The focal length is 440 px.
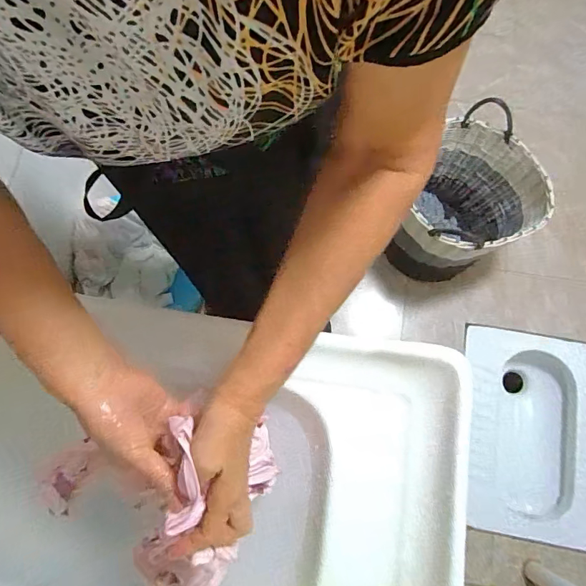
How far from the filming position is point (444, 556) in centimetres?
45.8

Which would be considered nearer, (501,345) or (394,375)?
(394,375)

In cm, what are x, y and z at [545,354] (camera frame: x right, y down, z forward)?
(81.8, 20.0, 144.8)

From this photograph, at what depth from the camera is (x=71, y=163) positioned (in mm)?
1062

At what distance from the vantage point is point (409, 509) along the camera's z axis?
1.615ft

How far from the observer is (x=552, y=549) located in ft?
4.03

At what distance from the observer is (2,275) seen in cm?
33.6

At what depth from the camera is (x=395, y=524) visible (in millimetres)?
498

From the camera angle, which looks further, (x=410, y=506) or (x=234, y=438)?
(x=410, y=506)

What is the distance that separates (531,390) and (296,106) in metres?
1.44

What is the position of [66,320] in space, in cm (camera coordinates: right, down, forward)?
(-18.7, 2.3, 35.8)

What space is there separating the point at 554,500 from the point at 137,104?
5.023ft

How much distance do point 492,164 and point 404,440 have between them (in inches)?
40.62

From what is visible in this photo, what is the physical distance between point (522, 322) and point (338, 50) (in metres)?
1.39

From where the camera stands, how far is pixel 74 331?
35.9 centimetres

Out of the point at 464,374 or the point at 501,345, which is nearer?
the point at 464,374

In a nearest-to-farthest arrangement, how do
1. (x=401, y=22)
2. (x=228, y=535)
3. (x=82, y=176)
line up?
(x=401, y=22) → (x=228, y=535) → (x=82, y=176)

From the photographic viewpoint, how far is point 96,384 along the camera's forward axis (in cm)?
35.8

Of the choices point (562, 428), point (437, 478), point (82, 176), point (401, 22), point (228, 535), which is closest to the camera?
point (401, 22)

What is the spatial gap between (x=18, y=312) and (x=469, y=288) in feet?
4.36

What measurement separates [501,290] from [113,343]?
132.9 cm

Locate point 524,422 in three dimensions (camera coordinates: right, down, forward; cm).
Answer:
(73.1, 40.9, 140.8)

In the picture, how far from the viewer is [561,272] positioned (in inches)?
59.79
